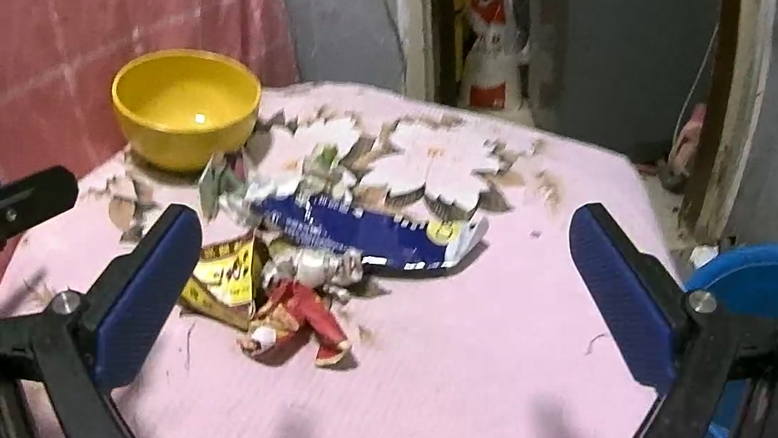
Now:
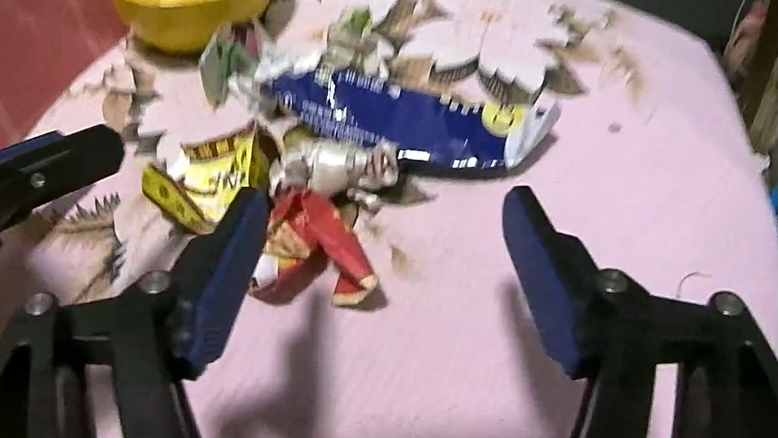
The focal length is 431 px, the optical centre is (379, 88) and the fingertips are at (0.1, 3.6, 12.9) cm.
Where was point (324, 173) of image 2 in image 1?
[306, 272]
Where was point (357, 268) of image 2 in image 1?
[335, 334]
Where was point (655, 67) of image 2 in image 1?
[574, 184]
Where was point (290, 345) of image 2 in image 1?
[285, 394]
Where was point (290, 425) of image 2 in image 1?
out of view
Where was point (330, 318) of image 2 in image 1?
[314, 375]
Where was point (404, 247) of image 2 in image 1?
[369, 326]
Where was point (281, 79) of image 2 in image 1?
[268, 200]
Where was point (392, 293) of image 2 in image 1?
[361, 358]
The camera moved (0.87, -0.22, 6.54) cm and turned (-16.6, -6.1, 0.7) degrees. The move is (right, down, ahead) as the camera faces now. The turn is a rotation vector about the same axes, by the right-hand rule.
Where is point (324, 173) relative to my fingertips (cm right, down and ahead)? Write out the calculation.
Match in image 1: (306, 272)
Lens distortion: too large to triangulate
Estimated depth ≈ 18.5 cm
Right of the camera ≈ -2.4 cm
Down from the camera ≈ 3.8 cm
From the fingertips = (right, down, depth) - fingertips = (-2.4, 3.8, 18.5) - (0.1, 3.6, 12.9) = (-2.5, 0.2, 5.6) cm
Would closing now pinch that exact spot? no
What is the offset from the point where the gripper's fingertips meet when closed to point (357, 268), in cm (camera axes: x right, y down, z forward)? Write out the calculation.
Match in image 1: (335, 334)
Lens distortion: too large to triangulate
Estimated depth ≈ 14.4 cm
Right of the camera ≈ -0.8 cm
Down from the camera ≈ 6.4 cm
From the fingertips = (right, down, depth) - fingertips = (-0.8, 6.4, 14.4) - (0.1, 3.6, 12.9) = (-0.9, 2.8, 1.5) cm
Would closing now pinch that exact spot? no
